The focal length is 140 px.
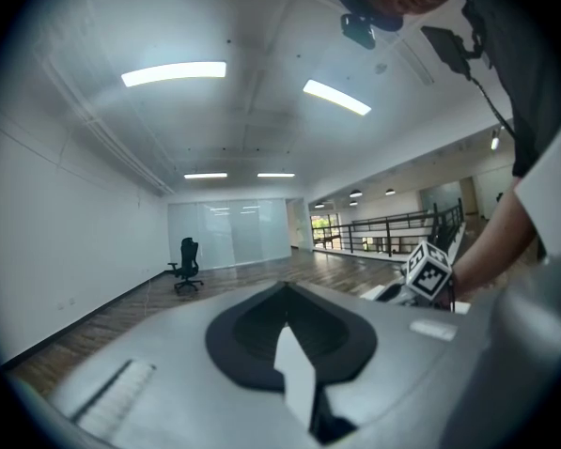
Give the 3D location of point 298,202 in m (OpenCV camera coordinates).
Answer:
(0.710, -0.878, 5.537)

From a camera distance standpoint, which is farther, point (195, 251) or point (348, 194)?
point (348, 194)

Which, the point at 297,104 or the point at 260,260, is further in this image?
the point at 260,260

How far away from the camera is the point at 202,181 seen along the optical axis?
4.171 m

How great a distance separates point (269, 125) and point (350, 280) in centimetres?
363.6

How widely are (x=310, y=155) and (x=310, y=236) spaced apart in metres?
2.894

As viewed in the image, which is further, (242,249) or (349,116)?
(242,249)

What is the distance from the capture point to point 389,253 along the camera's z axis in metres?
2.700

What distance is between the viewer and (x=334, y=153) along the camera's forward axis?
3.923m

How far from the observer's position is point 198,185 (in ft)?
13.537

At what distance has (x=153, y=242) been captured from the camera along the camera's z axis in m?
3.068

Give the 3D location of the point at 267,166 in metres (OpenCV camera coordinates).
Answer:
(-0.465, -2.036, 4.724)

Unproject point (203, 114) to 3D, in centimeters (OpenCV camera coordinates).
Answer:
(-156.3, -220.4, 216.4)

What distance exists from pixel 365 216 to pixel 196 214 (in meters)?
5.828

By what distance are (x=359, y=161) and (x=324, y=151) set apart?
1318 mm

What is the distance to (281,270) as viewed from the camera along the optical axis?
3496 mm

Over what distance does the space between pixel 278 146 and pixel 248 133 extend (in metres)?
1.002

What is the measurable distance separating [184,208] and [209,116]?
283.4cm

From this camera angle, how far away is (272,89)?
6.216 feet

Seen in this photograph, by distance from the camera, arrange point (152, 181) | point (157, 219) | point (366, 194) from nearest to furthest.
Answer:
point (152, 181), point (157, 219), point (366, 194)

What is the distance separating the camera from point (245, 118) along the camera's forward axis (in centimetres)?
255.3

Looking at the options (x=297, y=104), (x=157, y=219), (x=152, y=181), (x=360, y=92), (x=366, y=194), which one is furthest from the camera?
(x=366, y=194)

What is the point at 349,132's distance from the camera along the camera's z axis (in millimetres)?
3127
